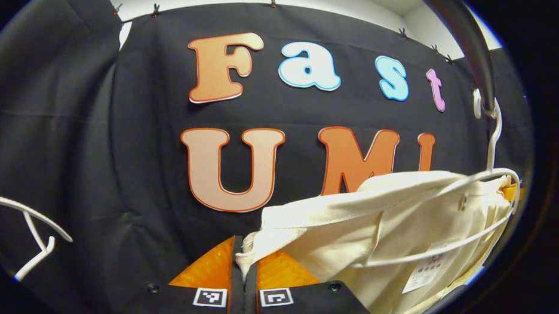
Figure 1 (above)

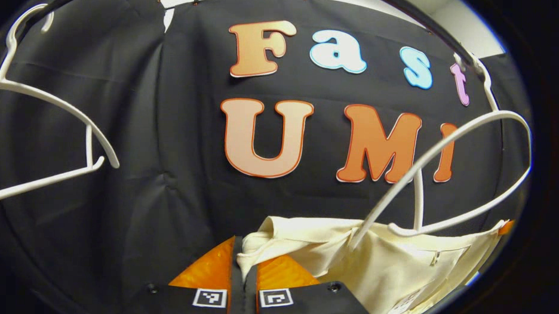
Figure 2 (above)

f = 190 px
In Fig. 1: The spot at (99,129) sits 36.8 centimeters from the camera.
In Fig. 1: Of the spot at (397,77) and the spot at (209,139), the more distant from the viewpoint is the spot at (397,77).
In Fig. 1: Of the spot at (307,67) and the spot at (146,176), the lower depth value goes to the spot at (146,176).
